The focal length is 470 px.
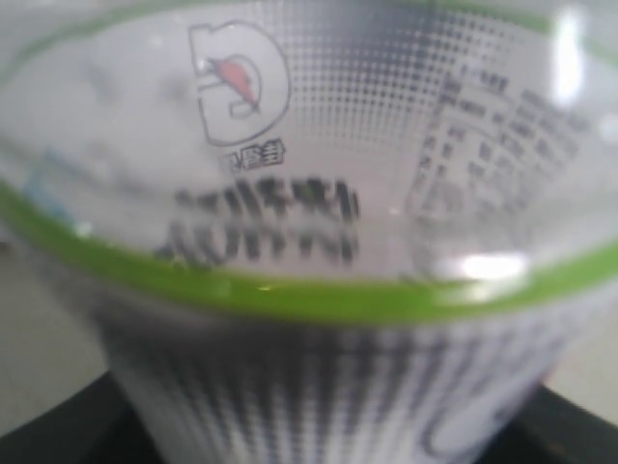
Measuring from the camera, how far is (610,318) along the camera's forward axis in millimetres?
280

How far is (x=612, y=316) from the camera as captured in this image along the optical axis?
0.923ft

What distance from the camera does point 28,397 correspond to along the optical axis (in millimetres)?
177

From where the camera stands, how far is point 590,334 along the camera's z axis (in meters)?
0.268

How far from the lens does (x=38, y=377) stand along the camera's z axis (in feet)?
0.601

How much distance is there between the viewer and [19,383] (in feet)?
0.591

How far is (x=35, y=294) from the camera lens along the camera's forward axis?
0.206 m

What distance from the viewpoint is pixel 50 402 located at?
177 millimetres

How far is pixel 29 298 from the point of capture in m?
0.204
